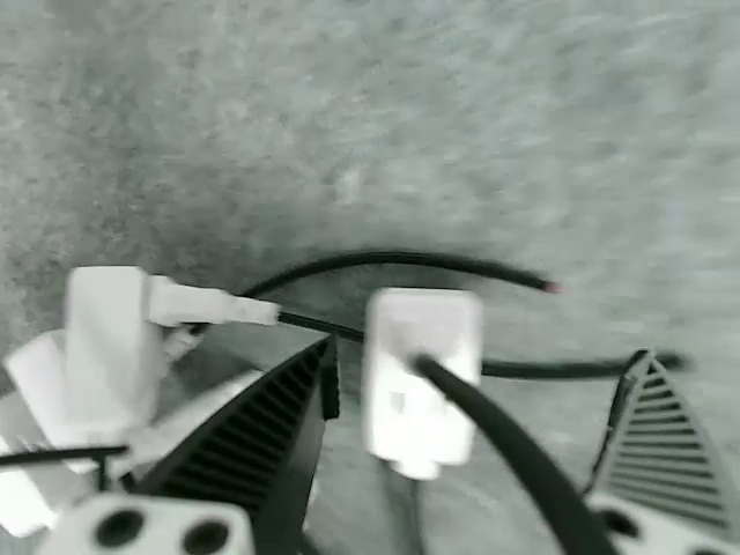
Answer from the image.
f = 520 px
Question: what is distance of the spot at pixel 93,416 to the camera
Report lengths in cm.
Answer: 15.4 cm

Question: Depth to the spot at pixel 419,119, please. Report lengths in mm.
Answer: 162 mm

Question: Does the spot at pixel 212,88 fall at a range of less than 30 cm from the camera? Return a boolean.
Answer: True

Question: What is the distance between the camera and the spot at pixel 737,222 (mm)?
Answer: 143 mm

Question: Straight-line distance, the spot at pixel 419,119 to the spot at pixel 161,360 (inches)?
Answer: 4.4 in

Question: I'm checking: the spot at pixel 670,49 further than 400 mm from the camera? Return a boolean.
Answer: False

